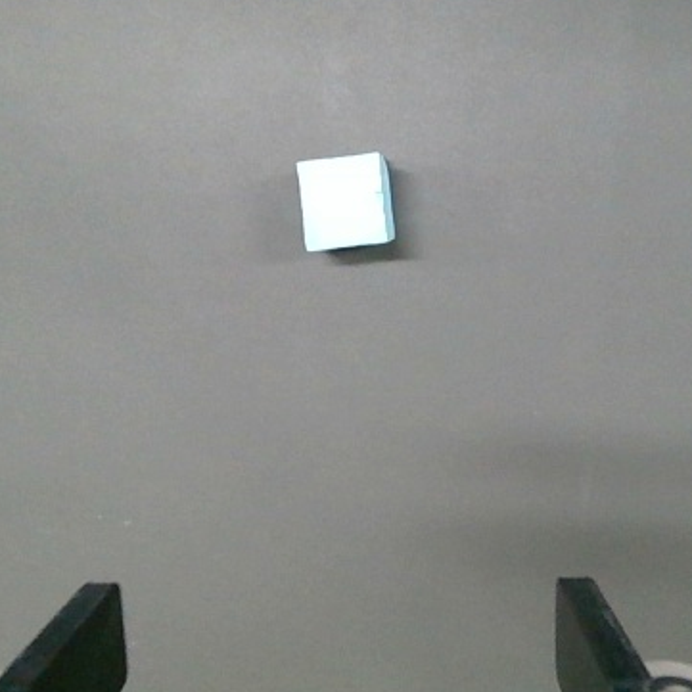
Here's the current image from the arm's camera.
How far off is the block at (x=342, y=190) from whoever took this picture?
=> 51.4 centimeters
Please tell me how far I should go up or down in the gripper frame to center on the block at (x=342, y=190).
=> up by 13.9 centimeters
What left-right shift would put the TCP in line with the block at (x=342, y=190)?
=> left by 2.3 centimeters
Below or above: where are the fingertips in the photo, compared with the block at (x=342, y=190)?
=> below
